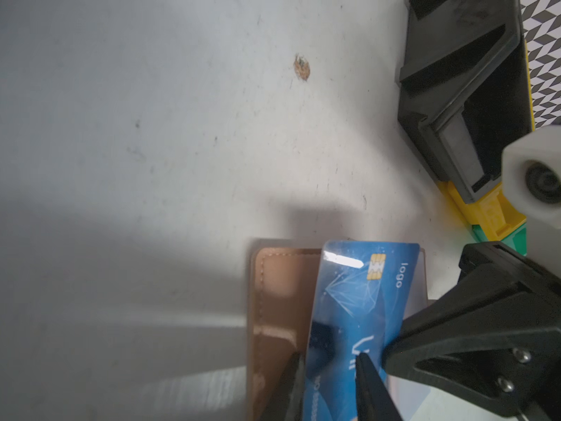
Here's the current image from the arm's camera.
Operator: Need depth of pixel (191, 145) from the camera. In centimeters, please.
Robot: Roughly 8.5cm from the viewpoint.
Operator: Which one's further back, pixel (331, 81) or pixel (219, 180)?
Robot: Farther: pixel (331, 81)
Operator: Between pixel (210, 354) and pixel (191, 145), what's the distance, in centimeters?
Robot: Close to 6.6cm.
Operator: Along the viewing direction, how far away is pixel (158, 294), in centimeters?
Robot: The camera is 7.4cm from pixel (158, 294).
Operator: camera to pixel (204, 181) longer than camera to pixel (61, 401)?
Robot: yes
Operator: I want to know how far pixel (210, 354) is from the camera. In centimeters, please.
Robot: Roughly 8.1cm.
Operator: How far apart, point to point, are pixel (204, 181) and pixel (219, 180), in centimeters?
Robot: It comes to 0.5cm.
